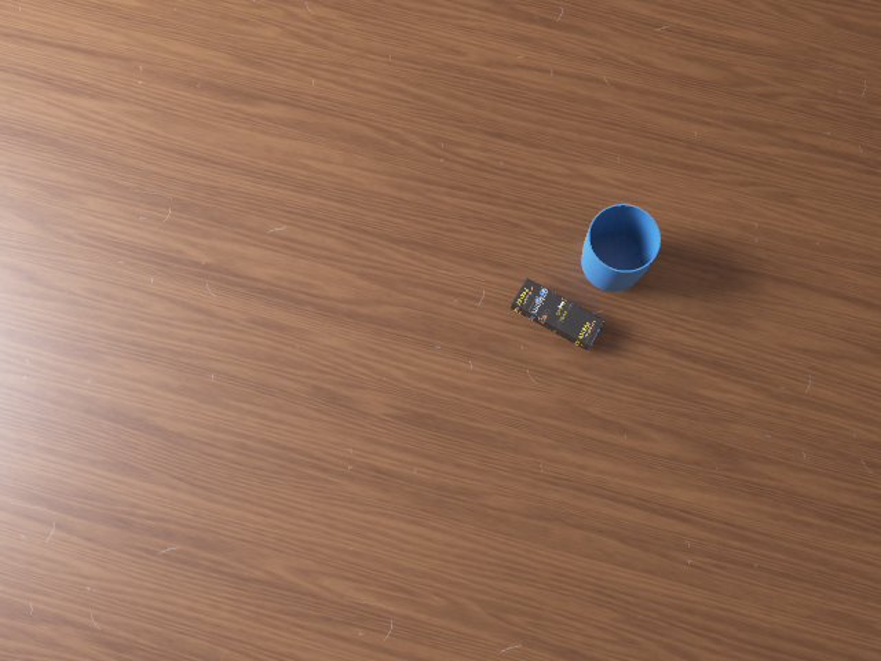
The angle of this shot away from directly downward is 15 deg.
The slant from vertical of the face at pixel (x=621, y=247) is 90 deg.
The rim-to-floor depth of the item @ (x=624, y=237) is 6 cm.
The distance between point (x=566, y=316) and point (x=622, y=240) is 9 cm.
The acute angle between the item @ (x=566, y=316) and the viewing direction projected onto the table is 61 deg.
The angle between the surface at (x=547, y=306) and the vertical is 90 deg.
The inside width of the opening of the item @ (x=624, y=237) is 6 cm.
